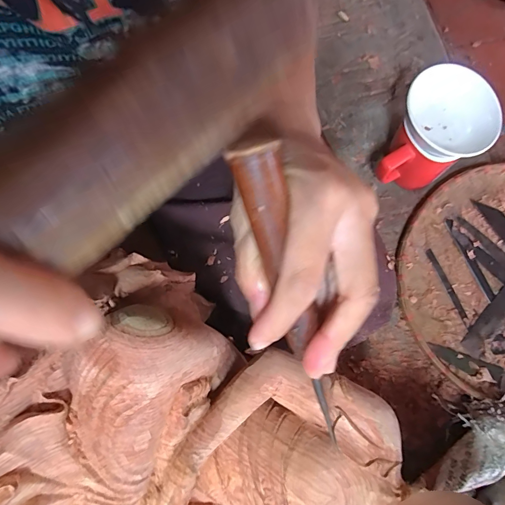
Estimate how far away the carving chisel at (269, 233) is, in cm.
18.5
